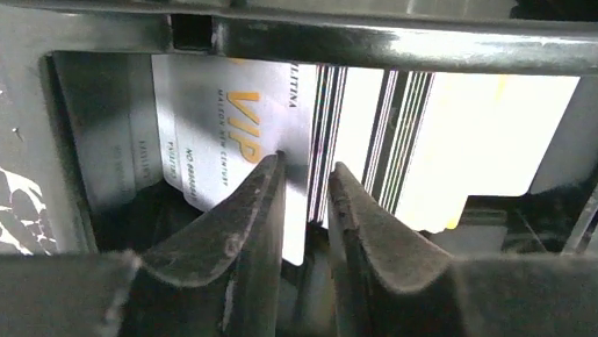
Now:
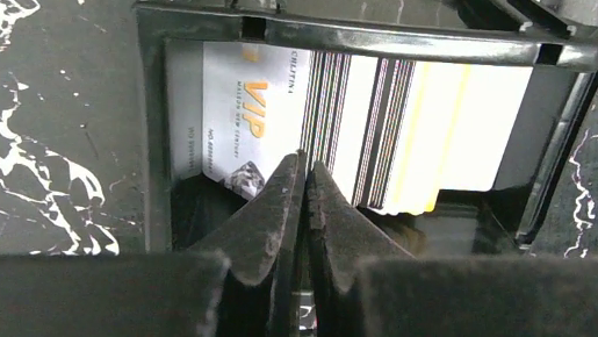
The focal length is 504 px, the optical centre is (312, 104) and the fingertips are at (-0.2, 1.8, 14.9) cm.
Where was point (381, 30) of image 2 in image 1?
[395, 28]
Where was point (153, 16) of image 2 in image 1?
[24, 18]
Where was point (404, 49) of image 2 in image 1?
[432, 56]
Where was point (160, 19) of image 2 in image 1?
[36, 21]
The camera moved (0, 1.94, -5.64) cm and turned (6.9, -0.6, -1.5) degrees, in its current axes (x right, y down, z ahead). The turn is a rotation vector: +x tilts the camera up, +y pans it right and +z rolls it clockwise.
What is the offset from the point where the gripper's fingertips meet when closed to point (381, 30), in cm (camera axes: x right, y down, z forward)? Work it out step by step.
In image 1: (395, 28)
Lens distortion: small
Corrected for the turn = (395, 28) rotated by (-6.9, 0.6, 1.5) degrees = (401, 91)
Disparity in y = 91 − 30 = 61 px
Pixels from centre = 91 − 104 = -13 px
Depth = (focal length × move down − pixels from centre × move ahead) ÷ disparity = (504 × 1.94 − (-13) × (-5.64)) ÷ 61 = (977.76 − 73.32) ÷ 61 = 904.44 ÷ 61 = 14.8 cm
Right of the camera = (x − centre x) × depth ÷ focal length = (381 − 312) × 14.8 ÷ 504 = 2.0 cm
Down from the camera = (y − centre y) × depth ÷ focal length = (30 − 104) × 14.8 ÷ 504 = -2.2 cm
Offset = (right, down, depth) − fingertips = (2.0, -2.2, 14.8) − (-0.2, 1.8, 14.9) = (2.2, -4.0, -0.1) cm
Between the fingers? no
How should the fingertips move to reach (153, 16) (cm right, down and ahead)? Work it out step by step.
In image 1: (24, 18)
Lens distortion: small
Corrected for the turn = (24, 18) rotated by (-6.9, 0.6, 1.5) degrees = (36, 73)
Disparity in x = 36 − 153 = -117 px
Pixels from centre = 36 − 312 = -276 px
Depth = (focal length × move right − pixels from centre × move ahead) ÷ disparity = (504 × 0 − (-276) × (-5.64)) ÷ (-117) = (0 − 1556.64) ÷ (-117) = -1556.64 ÷ (-117) = 13.3 cm
Right of the camera = (x − centre x) × depth ÷ focal length = (153 − 312) × 13.3 ÷ 504 = -4.2 cm
Down from the camera = (y − centre y) × depth ÷ focal length = (16 − 104) × 13.3 ÷ 504 = -2.3 cm
Offset = (right, down, depth) − fingertips = (-4.2, -2.3, 13.3) − (-0.2, 1.8, 14.9) = (-4.0, -4.1, -1.6) cm
Between the fingers? no
